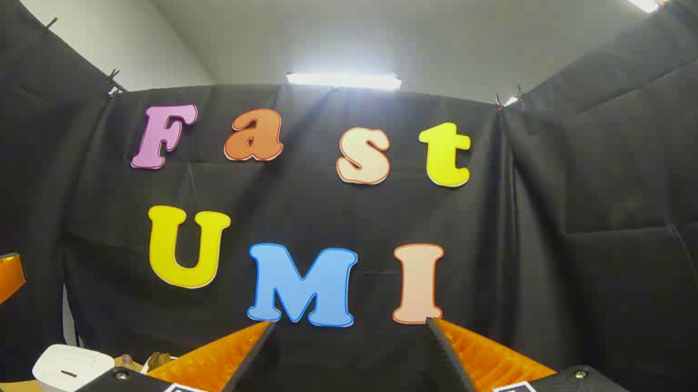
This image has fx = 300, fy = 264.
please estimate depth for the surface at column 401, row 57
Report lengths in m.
About 2.696 metres.
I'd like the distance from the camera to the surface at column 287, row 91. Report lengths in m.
About 1.113 metres.
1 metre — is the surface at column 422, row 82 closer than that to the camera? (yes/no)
No.
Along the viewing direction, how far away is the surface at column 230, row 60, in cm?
About 281.5 centimetres.
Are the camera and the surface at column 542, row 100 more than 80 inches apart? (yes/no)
No.
